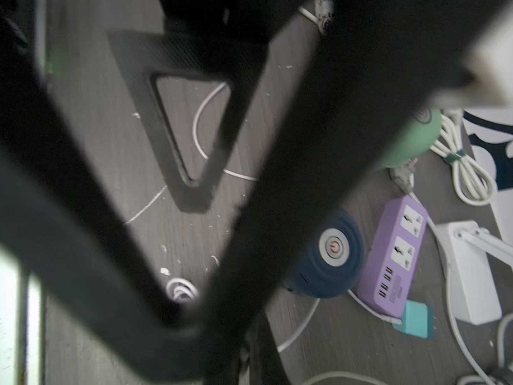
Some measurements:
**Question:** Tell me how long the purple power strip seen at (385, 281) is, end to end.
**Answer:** My estimate is 0.160 m.

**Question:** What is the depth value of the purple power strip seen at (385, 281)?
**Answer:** 0.283 m.

